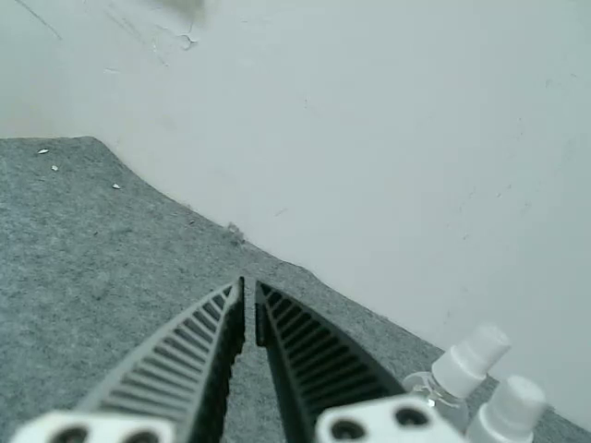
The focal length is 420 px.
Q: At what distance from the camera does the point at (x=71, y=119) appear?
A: around 54.6 centimeters
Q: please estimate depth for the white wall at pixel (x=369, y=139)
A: around 44.4 centimeters
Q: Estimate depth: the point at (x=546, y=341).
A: around 45.5 centimeters
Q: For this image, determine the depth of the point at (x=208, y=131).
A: around 49.6 centimeters
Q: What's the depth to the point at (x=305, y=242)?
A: around 50.5 centimeters
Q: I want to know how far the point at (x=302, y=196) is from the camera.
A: around 48.7 centimeters
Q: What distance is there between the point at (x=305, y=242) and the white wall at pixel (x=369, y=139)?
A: around 14.3 centimeters
